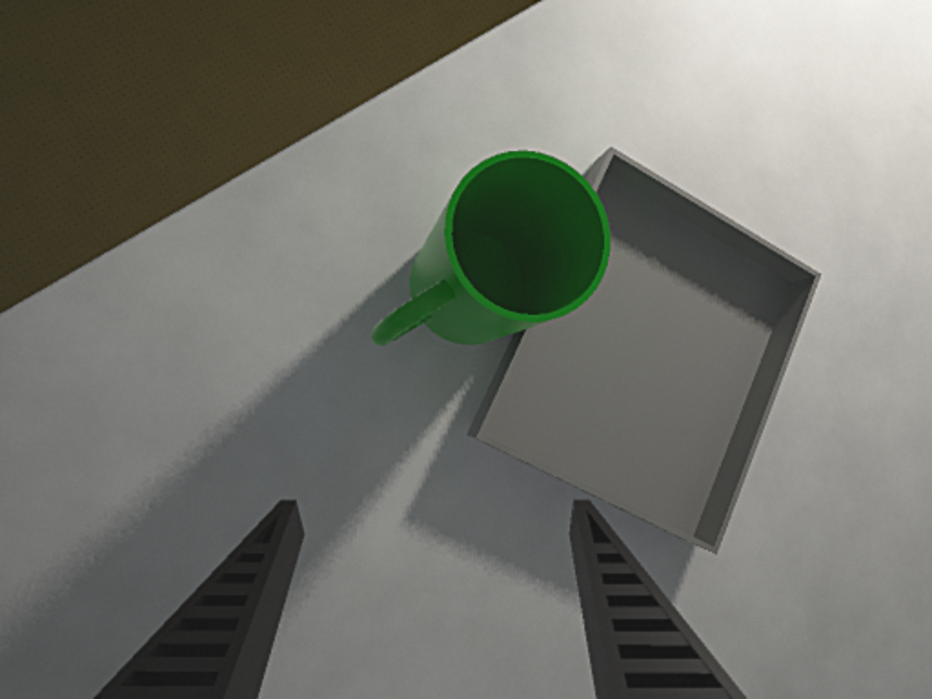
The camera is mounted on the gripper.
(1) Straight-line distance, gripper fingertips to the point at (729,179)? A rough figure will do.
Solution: The point at (729,179) is 35 cm away.
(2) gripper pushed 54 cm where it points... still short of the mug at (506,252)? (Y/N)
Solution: N
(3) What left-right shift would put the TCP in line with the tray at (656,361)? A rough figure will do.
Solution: Probably 13 cm to the right.
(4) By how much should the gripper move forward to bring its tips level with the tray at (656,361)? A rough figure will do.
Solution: Still 21 cm.
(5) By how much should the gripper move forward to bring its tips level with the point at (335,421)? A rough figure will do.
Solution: About 15 cm, forward only.
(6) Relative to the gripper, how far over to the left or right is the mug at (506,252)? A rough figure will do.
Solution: That's 3 cm to the right.
